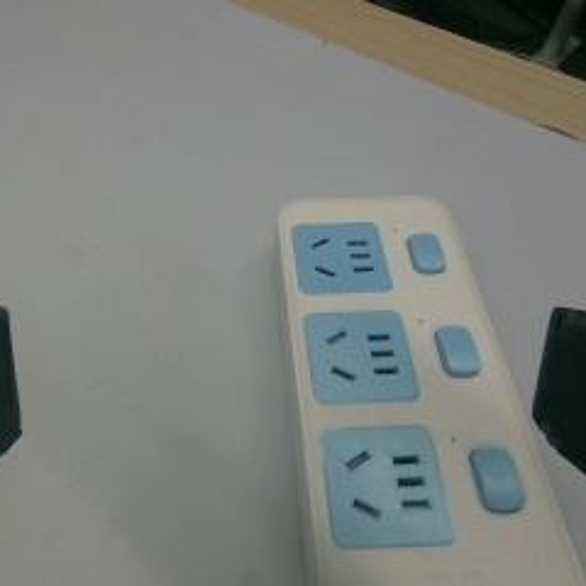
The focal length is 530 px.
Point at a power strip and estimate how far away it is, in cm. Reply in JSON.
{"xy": [391, 391], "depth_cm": 17.1}
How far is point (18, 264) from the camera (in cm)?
24.2
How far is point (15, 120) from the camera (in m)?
0.30
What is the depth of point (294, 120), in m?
0.30
